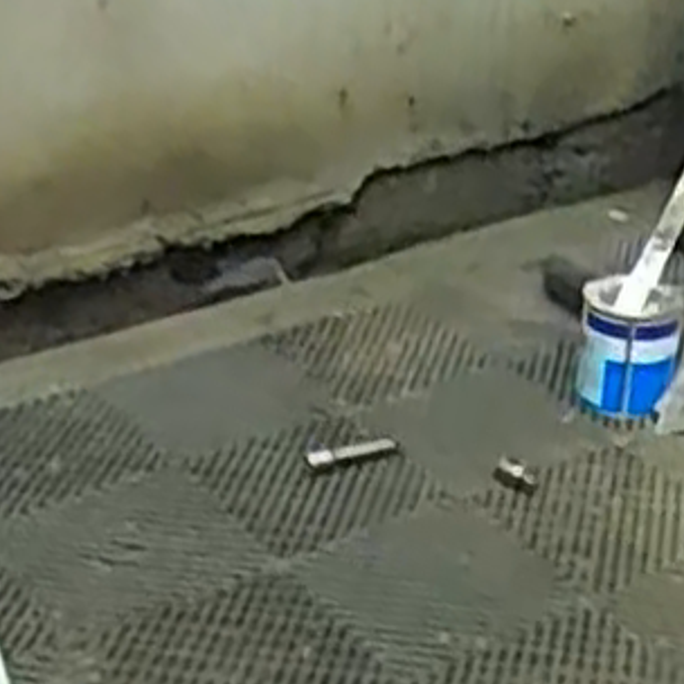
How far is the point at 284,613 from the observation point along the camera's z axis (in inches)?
51.68

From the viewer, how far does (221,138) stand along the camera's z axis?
2.013 metres

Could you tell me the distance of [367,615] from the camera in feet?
4.300

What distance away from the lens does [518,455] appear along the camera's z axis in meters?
1.524

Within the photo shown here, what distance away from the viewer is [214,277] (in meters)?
2.064

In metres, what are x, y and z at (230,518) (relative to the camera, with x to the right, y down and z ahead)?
(-0.104, 0.167, 1.453)

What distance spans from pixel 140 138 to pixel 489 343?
1.695 feet

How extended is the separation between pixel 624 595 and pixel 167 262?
0.897 metres

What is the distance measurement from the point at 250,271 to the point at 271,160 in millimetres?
150

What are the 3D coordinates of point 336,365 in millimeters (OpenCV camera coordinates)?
(-6, 27, 1711)

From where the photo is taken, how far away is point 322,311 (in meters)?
1.803

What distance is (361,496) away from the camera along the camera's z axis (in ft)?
4.783

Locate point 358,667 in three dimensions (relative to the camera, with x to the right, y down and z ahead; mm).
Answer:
(13, 267, 1249)

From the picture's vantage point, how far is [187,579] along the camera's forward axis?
1.346 m

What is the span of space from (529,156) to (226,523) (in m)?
1.087

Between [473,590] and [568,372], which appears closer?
[473,590]

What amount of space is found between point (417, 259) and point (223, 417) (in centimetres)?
43.0

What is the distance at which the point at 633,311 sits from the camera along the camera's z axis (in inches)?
63.80

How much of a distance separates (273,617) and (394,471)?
9.25 inches
